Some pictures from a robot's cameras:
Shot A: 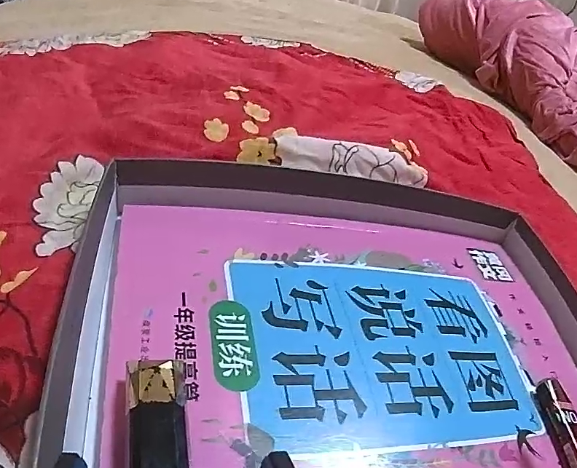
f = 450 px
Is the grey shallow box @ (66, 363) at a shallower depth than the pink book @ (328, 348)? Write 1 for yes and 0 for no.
1
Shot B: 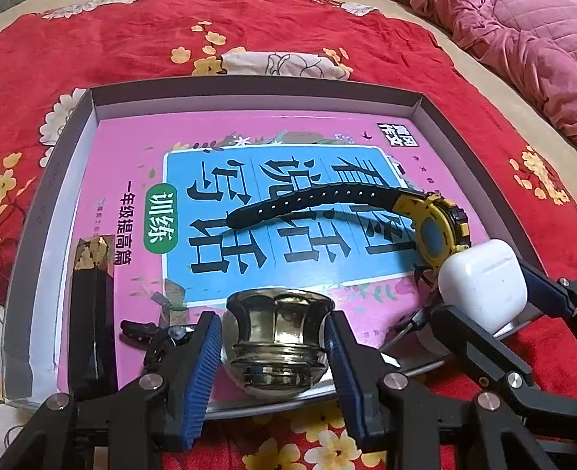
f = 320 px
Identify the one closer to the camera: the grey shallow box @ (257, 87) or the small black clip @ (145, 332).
The small black clip.
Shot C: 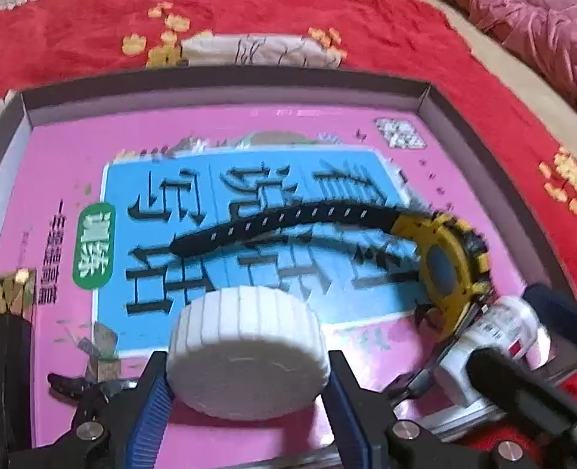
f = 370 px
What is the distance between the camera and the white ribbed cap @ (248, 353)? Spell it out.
Nine centimetres.
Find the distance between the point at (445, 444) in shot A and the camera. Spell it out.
Eighteen centimetres.
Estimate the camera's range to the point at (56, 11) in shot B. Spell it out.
Thirty-six centimetres.
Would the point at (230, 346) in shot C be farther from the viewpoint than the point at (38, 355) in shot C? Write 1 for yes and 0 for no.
0
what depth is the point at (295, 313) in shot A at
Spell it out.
Twenty-two centimetres.
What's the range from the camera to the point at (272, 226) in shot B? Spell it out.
Eighteen centimetres.
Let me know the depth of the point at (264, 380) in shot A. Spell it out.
Eighteen centimetres.
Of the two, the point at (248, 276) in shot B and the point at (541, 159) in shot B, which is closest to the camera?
The point at (248, 276) in shot B.
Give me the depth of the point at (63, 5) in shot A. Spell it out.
Eighty-one centimetres.
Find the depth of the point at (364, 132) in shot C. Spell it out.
Twenty-four centimetres.
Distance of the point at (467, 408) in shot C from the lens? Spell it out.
Thirteen centimetres.
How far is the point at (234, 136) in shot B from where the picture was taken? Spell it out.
Twenty-three centimetres.
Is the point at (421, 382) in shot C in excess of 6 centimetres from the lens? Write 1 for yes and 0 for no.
1
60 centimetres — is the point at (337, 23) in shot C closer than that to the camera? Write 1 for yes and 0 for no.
1
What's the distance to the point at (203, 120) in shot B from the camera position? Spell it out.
Twenty-three centimetres.
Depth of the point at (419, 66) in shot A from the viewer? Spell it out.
Eighty-eight centimetres.
